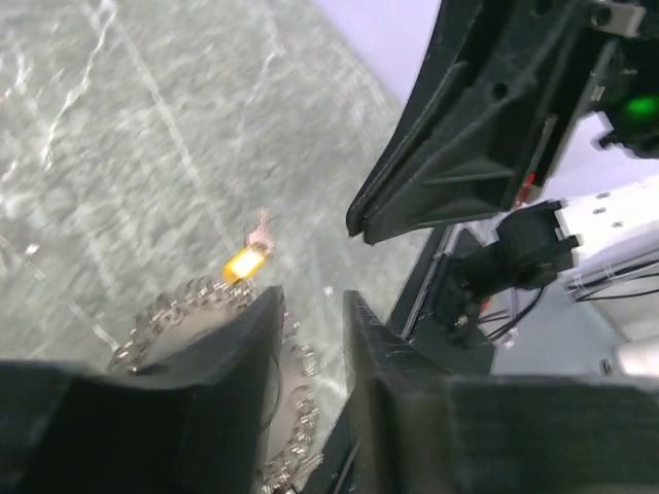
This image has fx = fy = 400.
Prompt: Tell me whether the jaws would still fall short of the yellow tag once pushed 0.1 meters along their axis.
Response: yep

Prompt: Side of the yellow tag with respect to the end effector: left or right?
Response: left

